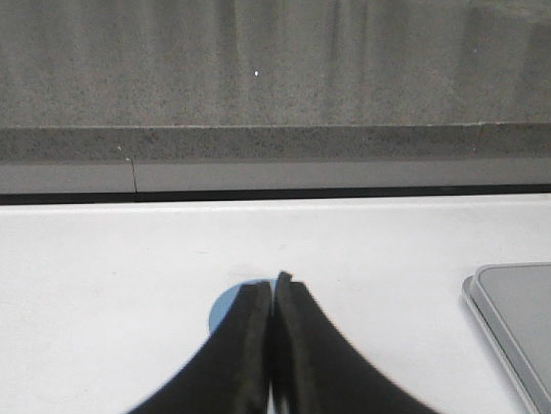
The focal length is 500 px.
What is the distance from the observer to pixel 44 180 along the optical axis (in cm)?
54.2

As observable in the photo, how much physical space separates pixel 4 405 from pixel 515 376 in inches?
14.36

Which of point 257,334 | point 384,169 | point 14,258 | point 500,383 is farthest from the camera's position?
point 384,169

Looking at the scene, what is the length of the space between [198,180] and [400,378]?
301 millimetres

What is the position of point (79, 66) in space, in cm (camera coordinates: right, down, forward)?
(-25.4, -18.2, 64.9)

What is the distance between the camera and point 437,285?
46.9 centimetres

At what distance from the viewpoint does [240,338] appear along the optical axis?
3.71 inches

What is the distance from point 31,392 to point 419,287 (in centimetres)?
33.0

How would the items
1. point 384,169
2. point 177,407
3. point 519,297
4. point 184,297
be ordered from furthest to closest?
1. point 384,169
2. point 184,297
3. point 519,297
4. point 177,407

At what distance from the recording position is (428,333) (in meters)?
0.422

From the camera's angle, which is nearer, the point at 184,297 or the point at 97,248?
the point at 184,297

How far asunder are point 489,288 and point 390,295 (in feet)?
0.270

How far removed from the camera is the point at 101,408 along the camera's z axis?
358mm

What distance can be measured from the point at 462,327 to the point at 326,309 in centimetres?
11.4

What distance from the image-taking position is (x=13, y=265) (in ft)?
1.553

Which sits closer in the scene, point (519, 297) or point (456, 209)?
point (519, 297)

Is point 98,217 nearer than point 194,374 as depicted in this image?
No

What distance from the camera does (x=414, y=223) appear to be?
0.547 metres

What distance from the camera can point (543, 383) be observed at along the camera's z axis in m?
0.345

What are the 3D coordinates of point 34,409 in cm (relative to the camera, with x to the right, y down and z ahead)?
(-16.9, 14.2, 35.6)

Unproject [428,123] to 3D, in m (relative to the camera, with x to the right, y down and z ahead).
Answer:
(0.161, -0.088, 0.530)

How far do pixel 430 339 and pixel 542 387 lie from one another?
0.091 m

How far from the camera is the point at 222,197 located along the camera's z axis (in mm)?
579
